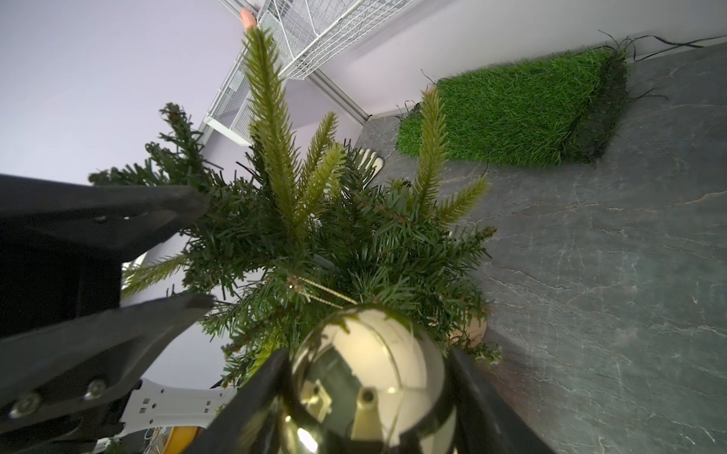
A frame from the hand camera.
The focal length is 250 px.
<question>how much the gripper must go left-right, up-down and front-back for touching the shiny pale gold bauble at x=369, y=365?
(A) right: 0.1 cm, down: 2.0 cm, back: 1.4 cm
(B) right: 0.1 cm, up: 2.0 cm, back: 1.4 cm</question>
<answer>(B)</answer>
